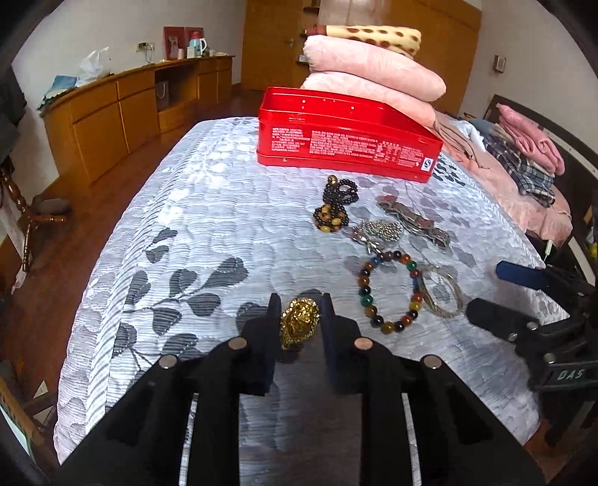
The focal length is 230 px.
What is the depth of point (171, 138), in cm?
142.6
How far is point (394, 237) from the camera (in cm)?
19.6
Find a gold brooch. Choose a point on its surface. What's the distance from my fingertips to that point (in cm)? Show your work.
Where the fingertips would meet: at (299, 305), depth ~ 13.1 cm
Gold brooch: at (299, 323), depth ~ 11.2 cm
Ahead = object depth - fingertip depth = 11.2 - 13.1 = -1.9 cm
Right of the fingertips ~ 0.0 cm
Down from the fingertips ~ 0.5 cm
Distance = sqrt(ahead**2 + right**2 + down**2) = sqrt((-1.9)**2 + 0.0**2 + 0.5**2) = 2.0 cm
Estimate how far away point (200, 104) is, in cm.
183.1
